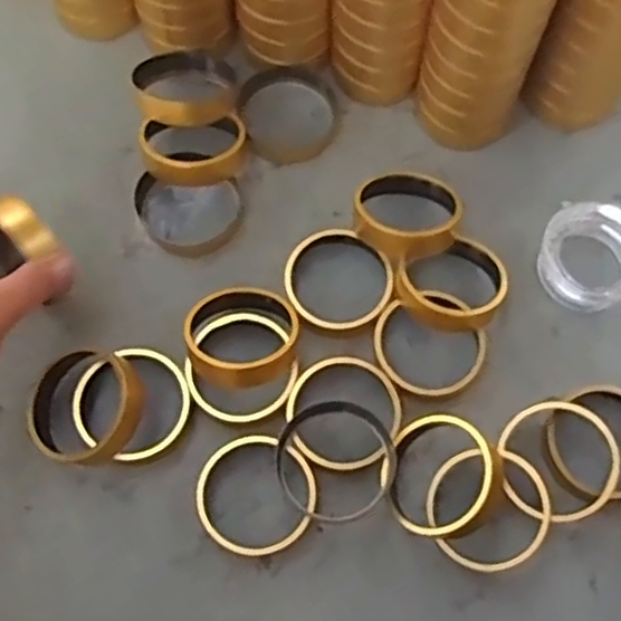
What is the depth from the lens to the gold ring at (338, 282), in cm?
49.8
